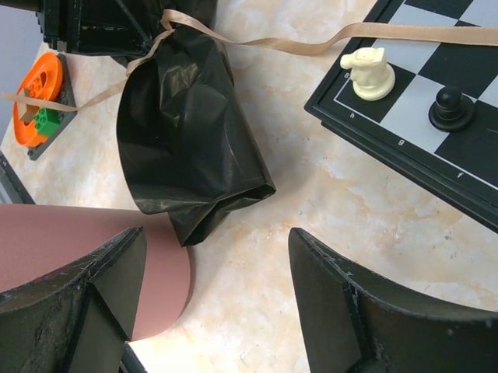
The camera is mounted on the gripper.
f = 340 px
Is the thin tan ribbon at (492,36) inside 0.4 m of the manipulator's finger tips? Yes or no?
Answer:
yes
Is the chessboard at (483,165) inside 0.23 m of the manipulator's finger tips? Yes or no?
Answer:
yes
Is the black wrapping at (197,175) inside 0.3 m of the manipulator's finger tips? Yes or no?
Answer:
yes
